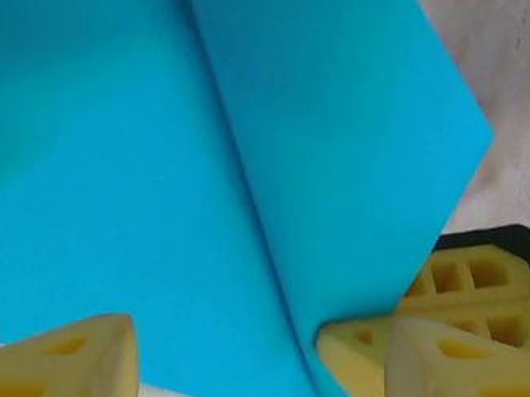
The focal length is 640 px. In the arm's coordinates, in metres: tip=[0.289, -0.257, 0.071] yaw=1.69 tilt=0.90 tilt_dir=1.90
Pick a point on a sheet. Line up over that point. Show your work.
Sheet: at (73, 110)
Where the gripper would land: (45, 234)
Error right in the picture ≈ 0.009 m
Error up in the picture ≈ 0.024 m
Picture right, in the arm's axes = (cos(yaw), sin(yaw)) = (cos(1.69), sin(1.69)) = (-0.119, 0.993)
Picture up, in the arm's axes = (-sin(yaw), cos(yaw)) = (-0.993, -0.119)
Move = error right × picture right + error up × picture up = 0.009 × (-0.119, 0.993) + 0.024 × (-0.993, -0.119) = (-0.025, 0.006) m
Goal = tip + move = (0.289, -0.257) + (-0.025, 0.006) = (0.264, -0.251) m
Distance to move = √((-0.025)² + 0.006²) = 0.026 m
Lined up to begin with (within 0.02 m)? 0.026 ≥ 0.02, so no
